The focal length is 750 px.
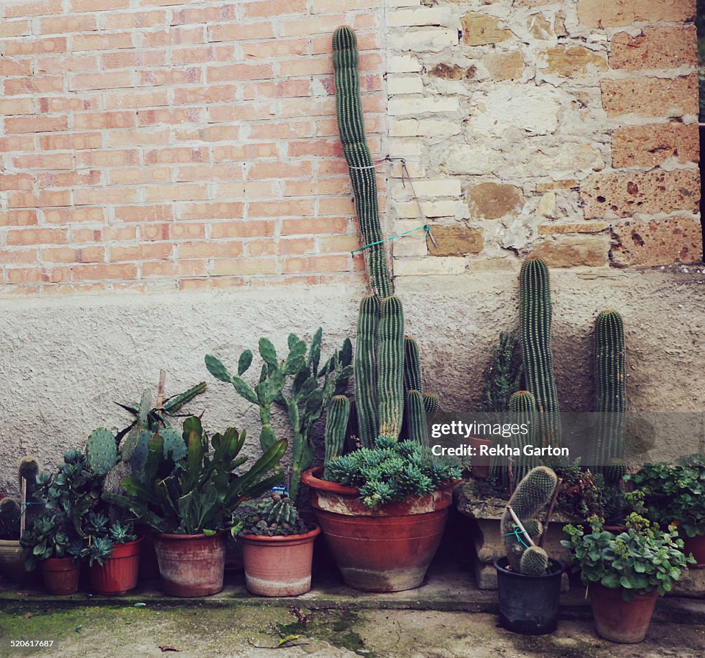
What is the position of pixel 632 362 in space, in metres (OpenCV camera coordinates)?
(1.38, 0.17, 3.66)

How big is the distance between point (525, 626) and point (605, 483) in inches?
31.7

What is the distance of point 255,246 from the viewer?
12.6ft

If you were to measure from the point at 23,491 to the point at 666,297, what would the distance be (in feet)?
10.5

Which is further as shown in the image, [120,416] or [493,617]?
[120,416]

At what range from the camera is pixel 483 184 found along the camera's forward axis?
3758 mm

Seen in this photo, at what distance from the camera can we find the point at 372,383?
354cm

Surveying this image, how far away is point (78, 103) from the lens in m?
3.92

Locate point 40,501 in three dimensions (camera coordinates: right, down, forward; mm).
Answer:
(-1447, 803, 3461)

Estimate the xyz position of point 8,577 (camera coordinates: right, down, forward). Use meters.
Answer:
(-1.61, 1.17, 3.49)

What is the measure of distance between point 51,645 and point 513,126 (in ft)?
10.1

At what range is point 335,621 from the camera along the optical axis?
303cm

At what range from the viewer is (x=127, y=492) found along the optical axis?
10.8 feet

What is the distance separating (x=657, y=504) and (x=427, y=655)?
1.22 metres

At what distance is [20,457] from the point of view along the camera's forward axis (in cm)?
392

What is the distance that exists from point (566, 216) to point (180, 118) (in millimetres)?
2035

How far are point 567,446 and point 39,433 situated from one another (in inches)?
106

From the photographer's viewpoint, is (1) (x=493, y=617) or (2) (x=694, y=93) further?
(2) (x=694, y=93)

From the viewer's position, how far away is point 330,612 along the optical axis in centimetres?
313

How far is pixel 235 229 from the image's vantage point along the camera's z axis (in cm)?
384
